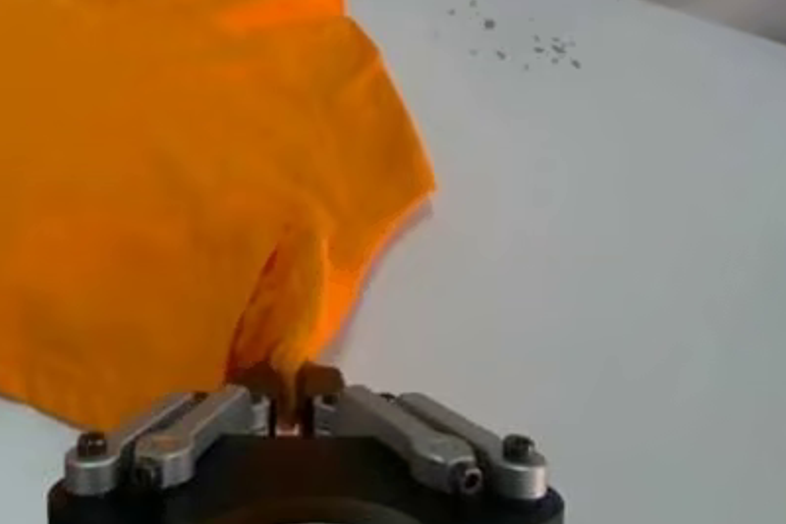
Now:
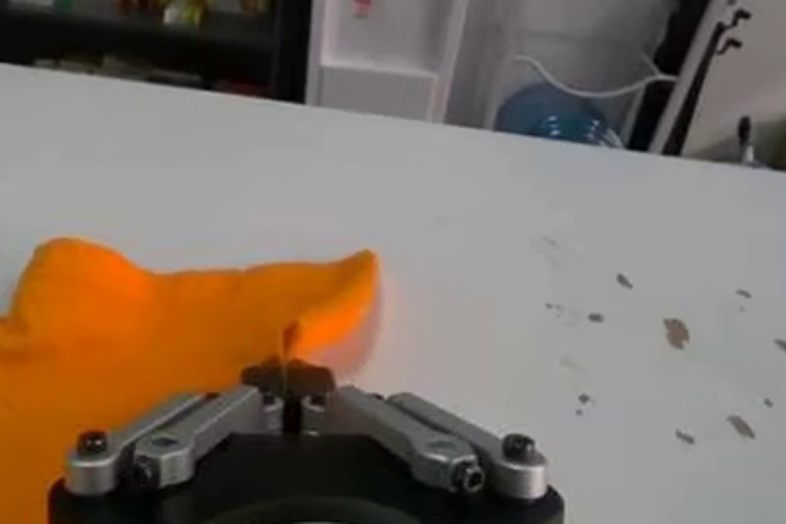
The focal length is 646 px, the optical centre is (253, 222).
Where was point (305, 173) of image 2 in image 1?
out of view
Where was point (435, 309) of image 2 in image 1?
out of view
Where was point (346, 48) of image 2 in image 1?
out of view
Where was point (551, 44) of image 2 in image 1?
out of view
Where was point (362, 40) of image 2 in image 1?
out of view
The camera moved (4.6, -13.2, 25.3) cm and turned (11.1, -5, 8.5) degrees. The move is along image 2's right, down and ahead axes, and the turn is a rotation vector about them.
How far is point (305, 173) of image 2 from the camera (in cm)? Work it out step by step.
In image 1: out of view, so can't triangulate
Depth ≈ 30.2 cm
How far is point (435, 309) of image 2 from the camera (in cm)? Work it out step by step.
In image 1: out of view, so can't triangulate
Depth ≈ 23.5 cm
